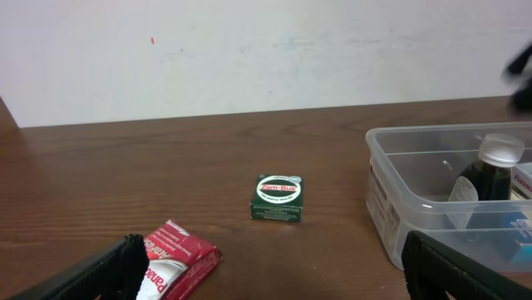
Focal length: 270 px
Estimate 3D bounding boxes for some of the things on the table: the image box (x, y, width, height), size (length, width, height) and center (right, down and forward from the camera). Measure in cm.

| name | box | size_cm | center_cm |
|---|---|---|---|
| green Zam-Buk box | [250, 174, 53, 48] | [6.2, 5.1, 2.9] | [1.6, 6.3, 34.3] |

